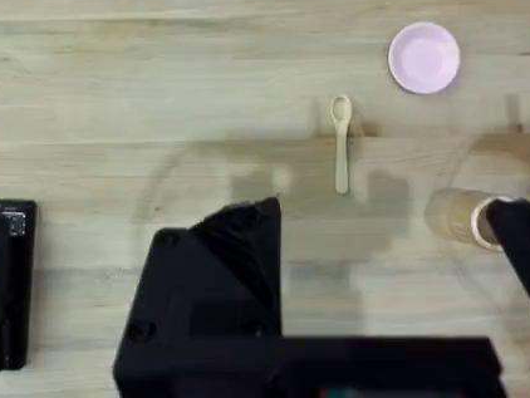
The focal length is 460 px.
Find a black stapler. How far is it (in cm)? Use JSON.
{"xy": [3, 284], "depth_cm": 44.4}
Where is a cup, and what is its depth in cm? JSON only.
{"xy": [460, 215], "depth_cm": 48.5}
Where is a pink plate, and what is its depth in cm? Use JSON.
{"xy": [423, 57], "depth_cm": 51.0}
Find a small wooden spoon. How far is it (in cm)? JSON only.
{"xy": [342, 148], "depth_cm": 50.8}
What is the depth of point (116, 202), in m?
0.500
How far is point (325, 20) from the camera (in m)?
0.510
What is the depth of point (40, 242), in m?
0.496
